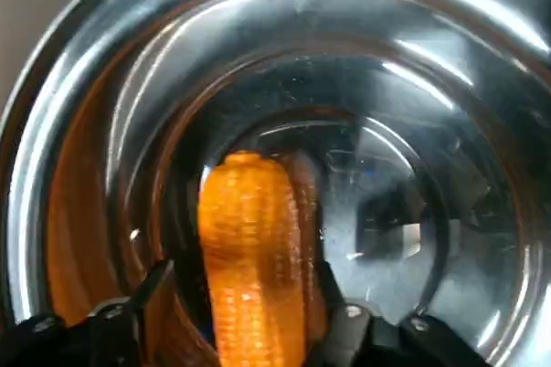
0.63 inches forward along the gripper axis — would that still leave it short of the lid at 378,56?
(A) No
(B) Yes
(B)
How far the fingers are from the orange corn cob at 249,229?
(A) 1.1 inches
(B) 0.3 inches
(C) 0.2 inches
(D) 0.6 inches
(A)
Should the TCP slide left or right to align with the lid at 378,56?
(A) left
(B) right
(B)
Identify whether the end effector should move up or down in the wrist image to point at the lid at 378,56.
(A) down
(B) up
(B)
